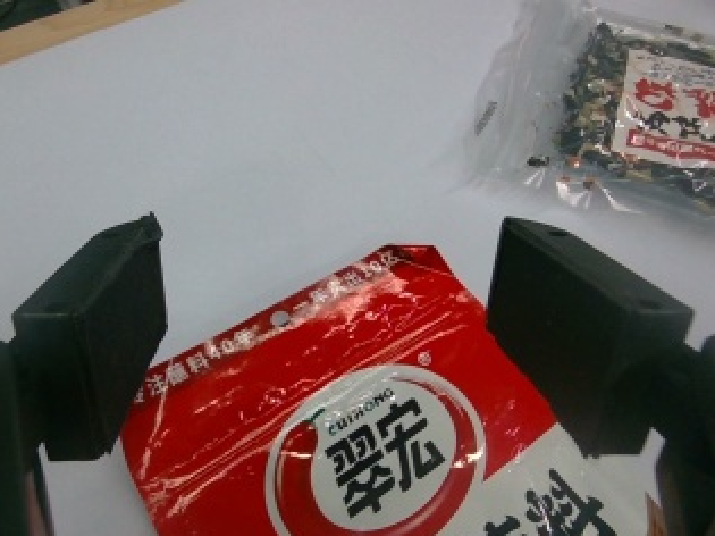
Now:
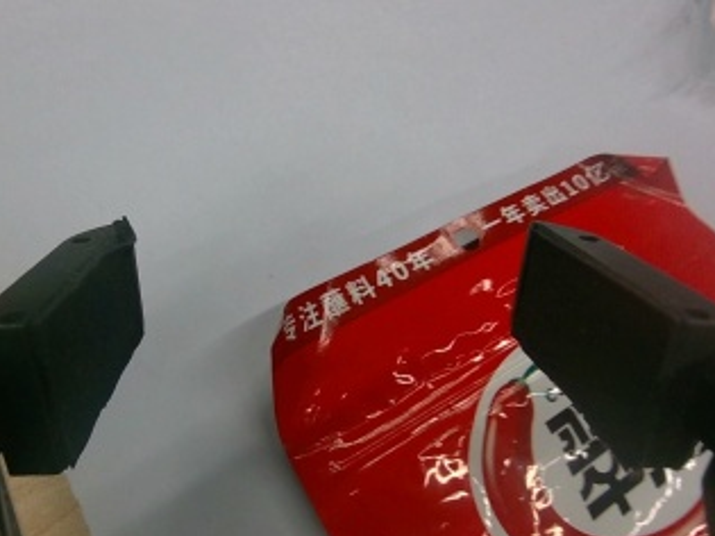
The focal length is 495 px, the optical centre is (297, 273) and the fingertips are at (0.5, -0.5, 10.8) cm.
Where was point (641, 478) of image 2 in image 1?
[392, 485]
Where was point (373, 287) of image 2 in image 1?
[206, 359]
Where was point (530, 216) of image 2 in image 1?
[331, 296]
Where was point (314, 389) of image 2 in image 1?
[154, 441]
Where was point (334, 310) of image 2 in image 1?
[176, 378]
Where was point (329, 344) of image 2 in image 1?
[168, 405]
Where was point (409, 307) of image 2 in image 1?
[230, 374]
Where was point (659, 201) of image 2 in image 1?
[432, 277]
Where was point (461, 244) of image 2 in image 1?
[276, 322]
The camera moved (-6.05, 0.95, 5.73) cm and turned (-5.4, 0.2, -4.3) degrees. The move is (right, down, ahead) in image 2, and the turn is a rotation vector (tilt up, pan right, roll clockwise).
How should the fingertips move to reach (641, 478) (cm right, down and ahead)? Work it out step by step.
In image 1: (392, 485)
Lens distortion: small
Without the rotation = (392, 485) rotated by (5.4, -0.2, 4.3) degrees = (373, 438)
Disparity in x = 373 - 641 = -268 px
Pixels from centre = 373 - 297 = 76 px
Depth = (focal length * move right - pixels from centre * move ahead) / disparity = (495 * (-6.05) - 76 * 5.73) / (-268) = (-2994.75 - 435.48) / (-268) = -3430.23 / (-268) = 12.8 cm
Right of the camera = (x - centre x) * depth / focal length = (641 - 297) * 12.8 / 495 = 8.9 cm
Down from the camera = (y - centre y) * depth / focal length = (478 - 273) * 12.8 / 495 = 5.3 cm
From the fingertips = (right, down, depth) - fingertips = (8.9, 5.3, 12.8) - (0.5, -0.5, 10.8) = (8.4, 5.8, 2.0) cm
Between the fingers? no
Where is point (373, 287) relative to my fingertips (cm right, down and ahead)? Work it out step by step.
In image 1: (206, 359)
Lens distortion: small
Without the rotation = (206, 359) rotated by (5.4, -0.2, 4.3) degrees = (201, 305)
Disparity in x = 201 - 373 = -172 px
Pixels from centre = 201 - 297 = -96 px
Depth = (focal length * move right - pixels from centre * move ahead) / disparity = (495 * (-6.05) - (-96) * 5.73) / (-172) = (-2994.75 - (-550.08)) / (-172) = -2444.67 / (-172) = 14.2 cm
Right of the camera = (x - centre x) * depth / focal length = (373 - 297) * 14.2 / 495 = 2.2 cm
Down from the camera = (y - centre y) * depth / focal length = (287 - 273) * 14.2 / 495 = 0.4 cm
From the fingertips = (right, down, depth) - fingertips = (2.2, 0.4, 14.2) - (0.5, -0.5, 10.8) = (1.7, 0.9, 3.4) cm
Between the fingers? no
